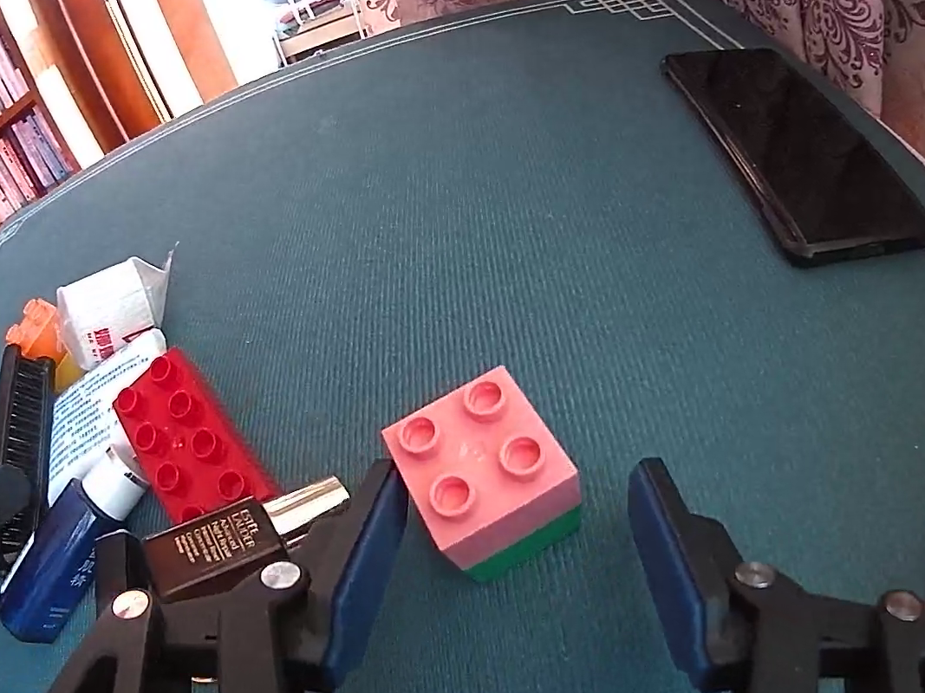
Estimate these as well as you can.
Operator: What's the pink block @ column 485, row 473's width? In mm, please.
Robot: Approximately 32 mm.
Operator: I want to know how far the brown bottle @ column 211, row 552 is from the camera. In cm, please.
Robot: Approximately 10.6 cm.
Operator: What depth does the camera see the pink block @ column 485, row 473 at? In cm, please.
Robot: Approximately 10.9 cm.
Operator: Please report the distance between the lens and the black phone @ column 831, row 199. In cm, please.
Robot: Approximately 17.9 cm.
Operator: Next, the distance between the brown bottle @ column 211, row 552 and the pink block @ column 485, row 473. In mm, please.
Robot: Approximately 71 mm.
